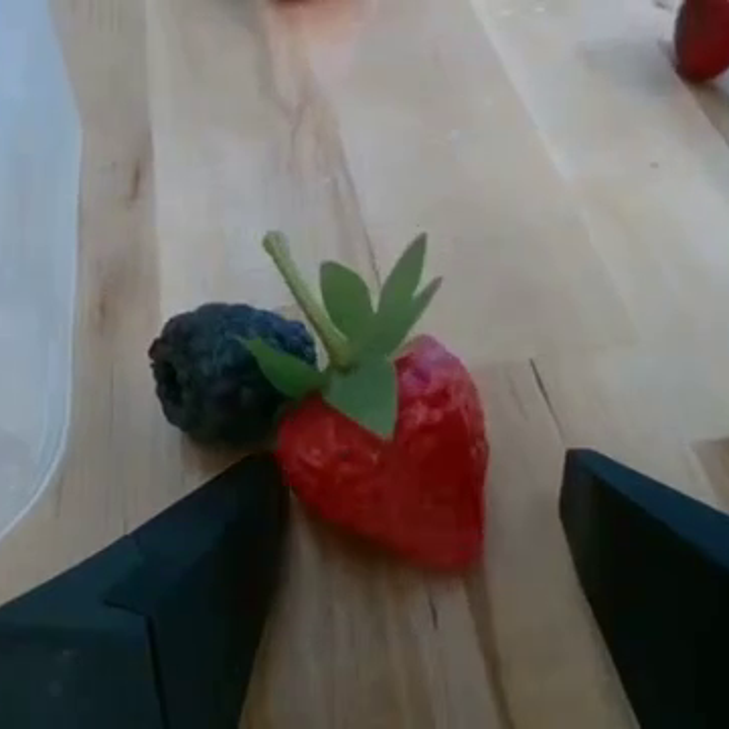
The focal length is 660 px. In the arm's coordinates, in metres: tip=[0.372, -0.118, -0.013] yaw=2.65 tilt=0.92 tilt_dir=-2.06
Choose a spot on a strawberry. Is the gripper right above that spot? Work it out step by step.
Strawberry: pixel (385, 450)
Going straight down, the gripper lands at: (431, 479)
Error right in the image: about -0.008 m
Error up in the image: about -0.002 m
Image right, in the arm's axes = (cos(yaw), sin(yaw)) = (cos(2.65), sin(2.65)) = (-0.882, 0.472)
Image up, in the arm's axes = (-sin(yaw), cos(yaw)) = (-0.472, -0.882)
Move = error right * image right + error up * image up = -0.008 * (-0.882, 0.472) + (-0.002) * (-0.472, -0.882) = (0.008, -0.002) m
New position = tip + move = (0.372, -0.118) + (0.008, -0.002) = (0.380, -0.120) m
Length of the move = sqrt(0.008^2 + (-0.002)^2) = 0.008 m
Lined up (within 0.02 m)? 0.008 < 0.02, so yes
